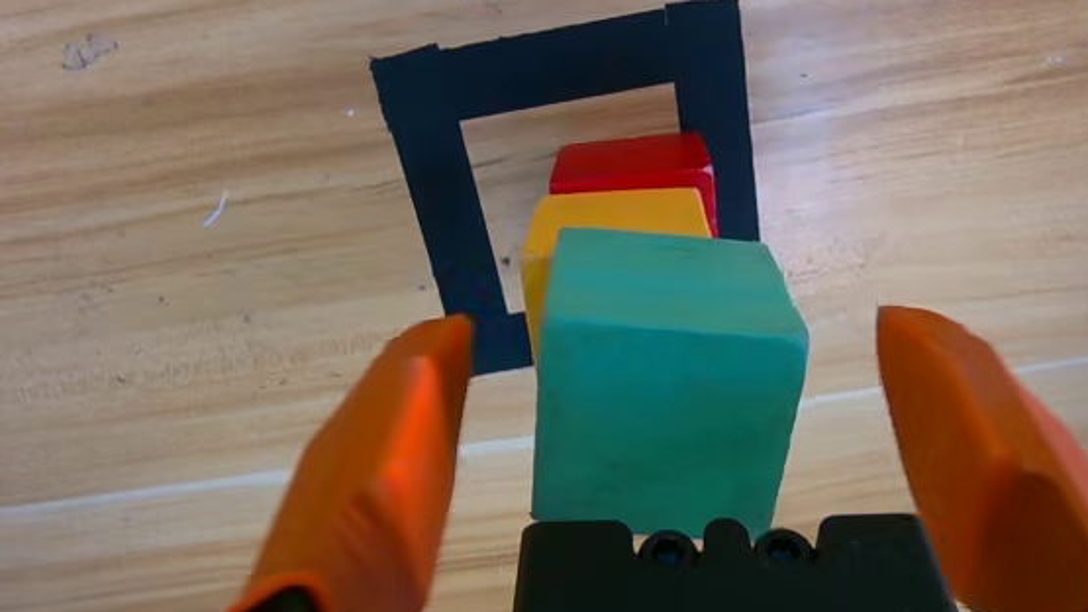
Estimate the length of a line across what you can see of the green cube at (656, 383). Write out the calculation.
Real size ≈ 3.6 cm
Edges: (537, 374), (799, 395)
Apparent size = √((799 − 537)² + (395 − 374)²) = 263 px
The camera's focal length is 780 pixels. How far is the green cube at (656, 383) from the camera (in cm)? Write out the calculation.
Depth = focal length × real size ÷ apparent size = 780 × 3.6 ÷ 263 = 10.7 cm
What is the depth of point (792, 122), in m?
0.221
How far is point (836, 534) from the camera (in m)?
0.079
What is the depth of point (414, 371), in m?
0.112
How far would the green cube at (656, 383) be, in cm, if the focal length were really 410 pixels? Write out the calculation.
Depth = focal length × real size ÷ apparent size = 410 × 3.6 ÷ 263 = 5.6 cm
